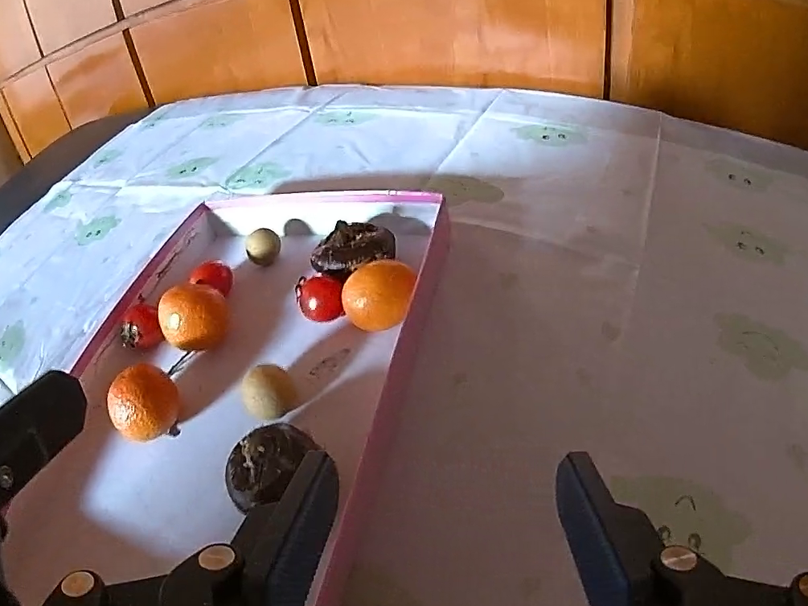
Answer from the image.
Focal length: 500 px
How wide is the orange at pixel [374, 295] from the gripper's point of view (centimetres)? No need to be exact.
About 3 cm
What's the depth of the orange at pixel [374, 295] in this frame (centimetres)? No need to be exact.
About 24 cm
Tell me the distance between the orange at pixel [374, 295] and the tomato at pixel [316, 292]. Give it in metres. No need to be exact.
About 0.04 m
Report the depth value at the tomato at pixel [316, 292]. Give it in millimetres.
About 250 mm
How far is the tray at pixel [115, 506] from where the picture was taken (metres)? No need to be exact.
About 0.19 m
